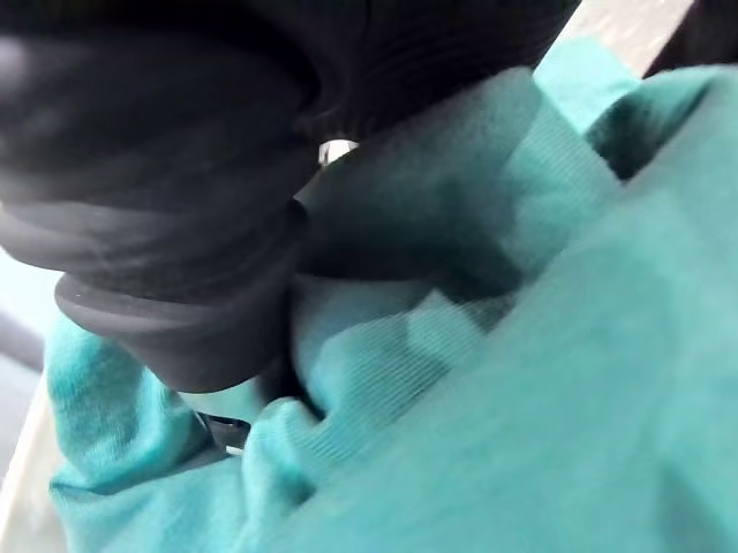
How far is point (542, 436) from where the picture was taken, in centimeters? 4.4 cm.
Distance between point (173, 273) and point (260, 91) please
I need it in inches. The distance is about 1.1 in.
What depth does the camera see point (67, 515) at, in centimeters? Roughly 8.4 cm from the viewpoint.
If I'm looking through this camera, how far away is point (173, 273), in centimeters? Roughly 5.2 cm from the viewpoint.
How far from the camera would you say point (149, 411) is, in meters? The depth is 0.087 m.
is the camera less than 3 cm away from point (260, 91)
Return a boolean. false
